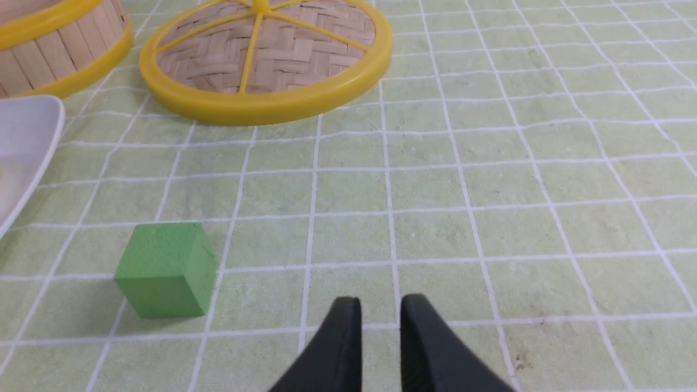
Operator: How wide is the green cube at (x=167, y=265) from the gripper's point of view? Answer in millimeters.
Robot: ~52 mm
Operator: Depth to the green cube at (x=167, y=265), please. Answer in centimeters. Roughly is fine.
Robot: ~24 cm
